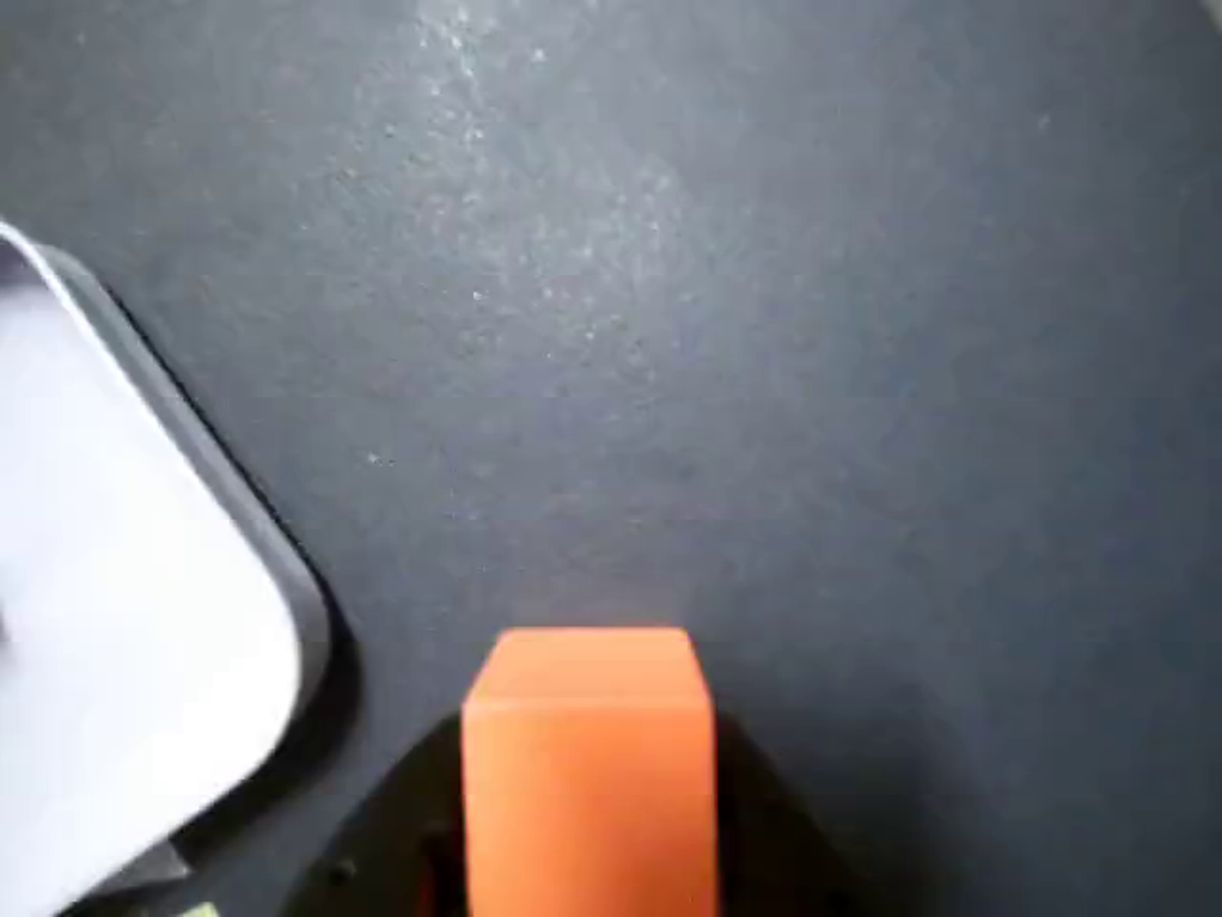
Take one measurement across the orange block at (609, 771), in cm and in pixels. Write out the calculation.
True size ≈ 3.1 cm
Endpoints: (463, 771), (716, 771)
Size in the image = 716 - 463 = 253 px
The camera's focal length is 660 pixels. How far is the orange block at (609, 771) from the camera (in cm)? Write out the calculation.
Depth = focal length * true size / size in the image = 660 * 3.1 / 253 = 8.1 cm
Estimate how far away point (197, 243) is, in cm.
10.6
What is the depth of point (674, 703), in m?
0.08
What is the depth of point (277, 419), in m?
0.11
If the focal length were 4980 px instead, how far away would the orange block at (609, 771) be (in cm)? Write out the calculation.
Depth = focal length * true size / size in the image = 4980 * 3.1 / 253 = 61.0 cm
